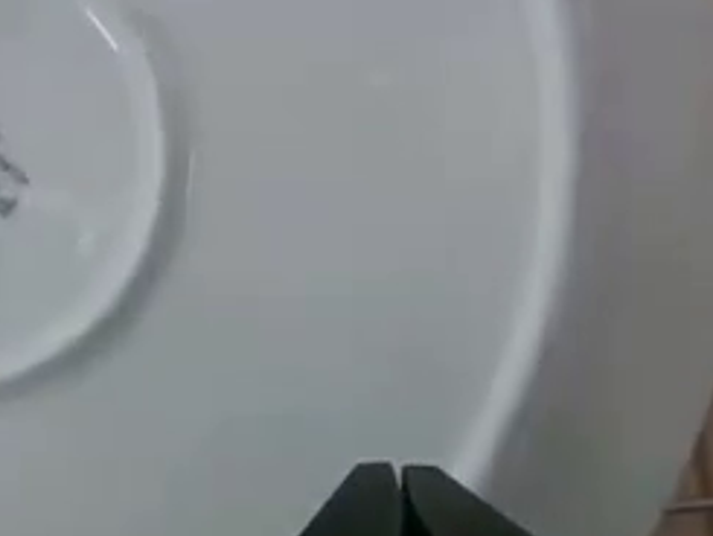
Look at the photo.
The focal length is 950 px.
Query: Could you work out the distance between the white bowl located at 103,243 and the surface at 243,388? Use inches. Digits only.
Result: 1.1
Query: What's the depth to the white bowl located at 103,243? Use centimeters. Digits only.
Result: 13.1
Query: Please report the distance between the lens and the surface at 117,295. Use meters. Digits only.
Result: 0.128
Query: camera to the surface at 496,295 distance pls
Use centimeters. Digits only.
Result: 12.1
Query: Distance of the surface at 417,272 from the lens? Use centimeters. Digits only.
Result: 12.3
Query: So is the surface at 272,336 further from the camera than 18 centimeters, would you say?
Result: no
